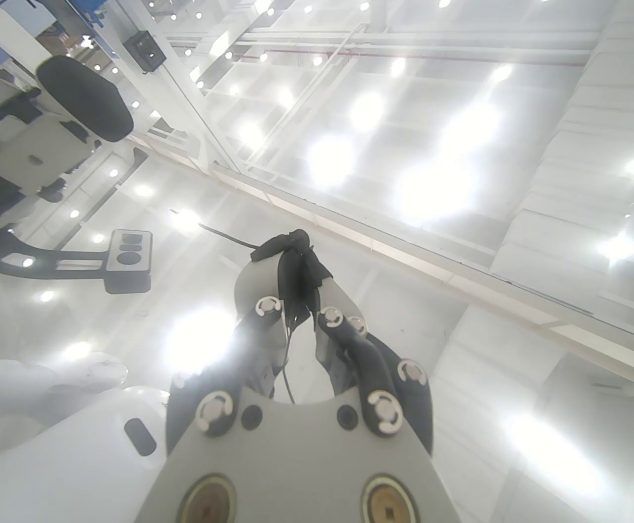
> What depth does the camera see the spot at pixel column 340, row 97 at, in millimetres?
Approximately 4855 millimetres.
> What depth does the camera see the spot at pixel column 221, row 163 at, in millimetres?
Approximately 4988 millimetres.
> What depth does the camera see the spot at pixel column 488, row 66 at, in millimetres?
Approximately 4292 millimetres.
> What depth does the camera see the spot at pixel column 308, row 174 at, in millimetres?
Approximately 4793 millimetres.
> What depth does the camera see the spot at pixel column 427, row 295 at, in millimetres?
Approximately 4734 millimetres.
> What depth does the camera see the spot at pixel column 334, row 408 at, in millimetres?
Approximately 63 millimetres.
